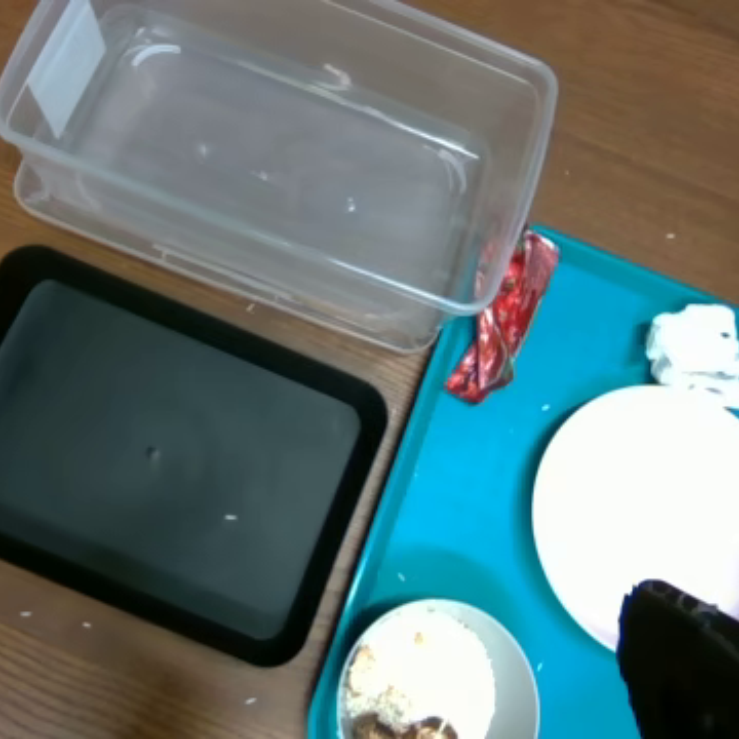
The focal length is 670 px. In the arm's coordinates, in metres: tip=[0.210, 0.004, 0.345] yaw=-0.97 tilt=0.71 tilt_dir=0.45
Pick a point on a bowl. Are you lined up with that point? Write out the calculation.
Bowl: pixel (512, 705)
Going straight down, the gripper lands at: (232, 550)
Gap right in the picture ~ 0.172 m
Gap up in the picture ~ -0.091 m
Picture right, in the arm's axes = (cos(yaw), sin(yaw)) = (cos(-0.97), sin(-0.97)) = (0.565, -0.825)
Picture up, in the arm's axes = (-sin(yaw), cos(yaw)) = (0.825, 0.565)
Move = gap right * picture right + gap up * picture up = 0.172 * (0.565, -0.825) + (-0.091) * (0.825, 0.565) = (0.022, -0.193) m
Goal = tip + move = (0.210, 0.004) + (0.022, -0.193) = (0.232, -0.189) m
Length of the move = sqrt(0.022**2 + (-0.193)**2) = 0.194 m
Lined up (within 0.02 m)? 0.194 >= 0.02, so no
